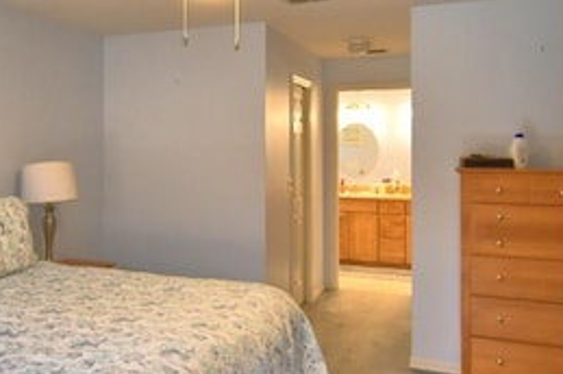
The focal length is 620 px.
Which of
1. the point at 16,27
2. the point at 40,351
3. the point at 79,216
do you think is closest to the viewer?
the point at 40,351

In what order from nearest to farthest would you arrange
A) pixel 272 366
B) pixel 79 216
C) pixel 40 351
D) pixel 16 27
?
pixel 40 351 → pixel 272 366 → pixel 16 27 → pixel 79 216

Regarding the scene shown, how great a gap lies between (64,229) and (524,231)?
298 centimetres

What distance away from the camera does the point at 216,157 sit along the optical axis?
4775 mm

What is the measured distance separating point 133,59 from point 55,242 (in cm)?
159

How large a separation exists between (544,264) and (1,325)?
2930 mm

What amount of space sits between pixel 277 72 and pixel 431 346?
2.24m

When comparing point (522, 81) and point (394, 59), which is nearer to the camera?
point (522, 81)

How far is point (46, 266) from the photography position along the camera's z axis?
10.6ft

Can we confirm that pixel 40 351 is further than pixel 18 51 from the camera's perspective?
No

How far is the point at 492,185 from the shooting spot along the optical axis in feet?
12.6

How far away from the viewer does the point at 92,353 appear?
76.3 inches

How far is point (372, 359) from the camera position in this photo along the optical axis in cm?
461

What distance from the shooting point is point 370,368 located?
443 centimetres

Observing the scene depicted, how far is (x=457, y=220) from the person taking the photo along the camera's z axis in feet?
14.2

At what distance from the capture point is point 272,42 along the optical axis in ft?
15.8

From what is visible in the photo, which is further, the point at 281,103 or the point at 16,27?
the point at 281,103

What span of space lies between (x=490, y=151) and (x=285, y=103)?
164cm

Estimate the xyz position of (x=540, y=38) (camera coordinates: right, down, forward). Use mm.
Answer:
(1547, -936, 4182)

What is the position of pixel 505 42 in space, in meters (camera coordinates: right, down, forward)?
(1.36, -0.93, 4.23)

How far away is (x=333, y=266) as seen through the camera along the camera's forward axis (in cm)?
668

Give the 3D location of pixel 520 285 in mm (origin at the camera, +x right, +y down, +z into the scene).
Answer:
(1286, 538, 3851)

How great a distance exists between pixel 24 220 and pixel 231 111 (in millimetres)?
1955
